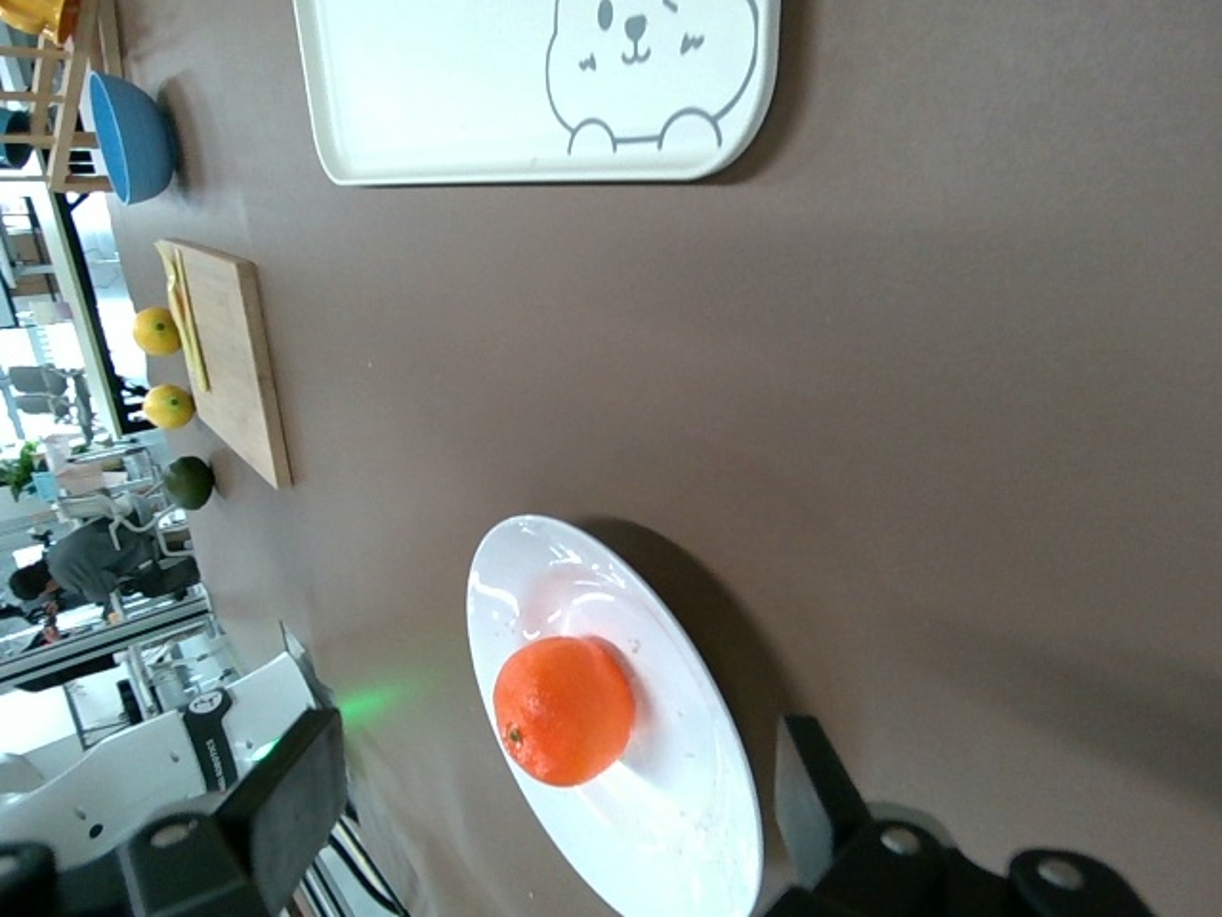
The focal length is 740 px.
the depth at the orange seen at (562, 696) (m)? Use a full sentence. From the viewpoint of this photo, the orange seen at (562, 696) is 0.357 metres away.
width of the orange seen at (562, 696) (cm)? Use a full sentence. The estimated width of the orange seen at (562, 696) is 7.0 centimetres.
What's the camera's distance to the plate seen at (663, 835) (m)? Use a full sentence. Measured from the camera, the plate seen at (663, 835) is 0.385 metres away.
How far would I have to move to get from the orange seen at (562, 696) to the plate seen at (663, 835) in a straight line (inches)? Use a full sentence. The estimated distance from the plate seen at (663, 835) to the orange seen at (562, 696) is 4.0 inches.
